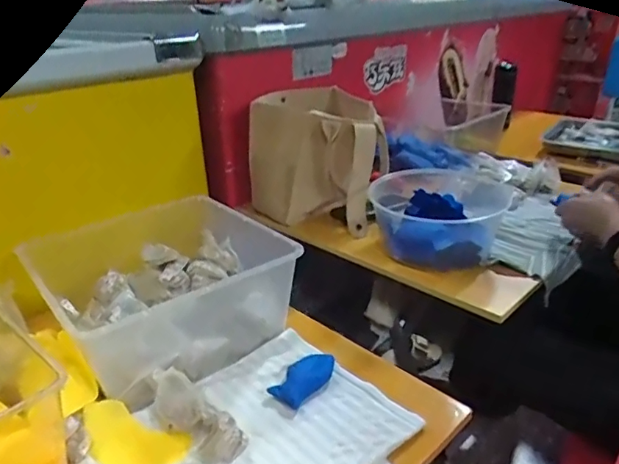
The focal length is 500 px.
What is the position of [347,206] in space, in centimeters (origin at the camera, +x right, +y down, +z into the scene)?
(7.1, -4.8, 94.5)

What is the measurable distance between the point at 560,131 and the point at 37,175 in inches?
59.55

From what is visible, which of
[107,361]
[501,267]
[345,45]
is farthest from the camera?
[345,45]

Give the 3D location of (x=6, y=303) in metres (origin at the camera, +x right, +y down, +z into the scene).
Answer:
(-0.418, 0.099, 0.694)

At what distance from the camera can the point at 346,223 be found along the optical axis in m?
0.948

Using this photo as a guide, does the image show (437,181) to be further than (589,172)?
No

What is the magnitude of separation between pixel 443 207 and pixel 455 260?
0.112 meters

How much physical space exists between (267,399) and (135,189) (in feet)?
2.307

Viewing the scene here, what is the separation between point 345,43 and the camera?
119.4 cm

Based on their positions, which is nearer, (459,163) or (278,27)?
(278,27)

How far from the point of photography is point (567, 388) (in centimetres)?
92.8

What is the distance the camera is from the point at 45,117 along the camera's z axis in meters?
1.080

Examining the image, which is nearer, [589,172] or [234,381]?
[234,381]

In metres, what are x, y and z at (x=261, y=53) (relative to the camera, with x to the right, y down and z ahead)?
(-0.107, -0.397, 1.121)

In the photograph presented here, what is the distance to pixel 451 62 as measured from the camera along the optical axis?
162.1 cm

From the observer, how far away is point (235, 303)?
0.672 meters

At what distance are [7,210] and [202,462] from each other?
0.900m

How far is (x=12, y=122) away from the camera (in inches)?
42.27

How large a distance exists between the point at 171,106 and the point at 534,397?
3.010 feet

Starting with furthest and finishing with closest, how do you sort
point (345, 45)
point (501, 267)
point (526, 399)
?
point (345, 45) > point (526, 399) > point (501, 267)

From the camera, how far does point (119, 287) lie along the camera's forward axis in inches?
29.50

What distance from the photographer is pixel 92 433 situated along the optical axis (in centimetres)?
54.8

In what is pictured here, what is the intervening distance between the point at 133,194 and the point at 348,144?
21.25 inches
